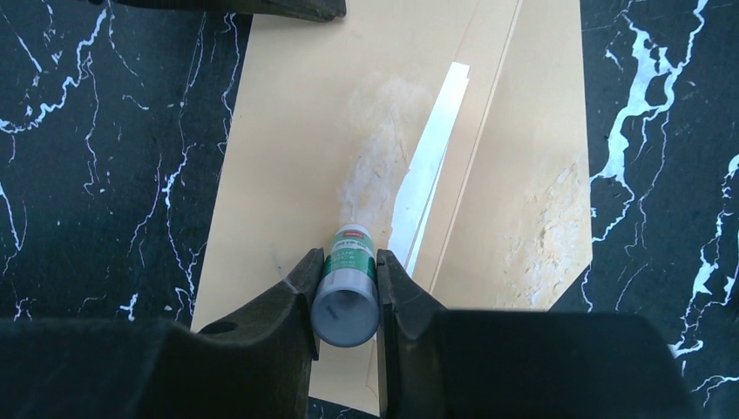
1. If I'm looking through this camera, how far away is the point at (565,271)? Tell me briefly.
17.7 cm.
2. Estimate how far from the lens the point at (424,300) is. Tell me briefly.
The camera is 9.2 cm from the point at (424,300).
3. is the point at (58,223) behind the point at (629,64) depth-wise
Yes
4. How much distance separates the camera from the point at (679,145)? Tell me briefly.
Looks like 16.6 cm.
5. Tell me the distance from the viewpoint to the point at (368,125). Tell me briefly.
About 16.9 cm.
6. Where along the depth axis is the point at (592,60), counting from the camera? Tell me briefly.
16.2 cm.
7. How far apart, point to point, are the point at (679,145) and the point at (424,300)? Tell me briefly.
Straight line: 15.4 cm.
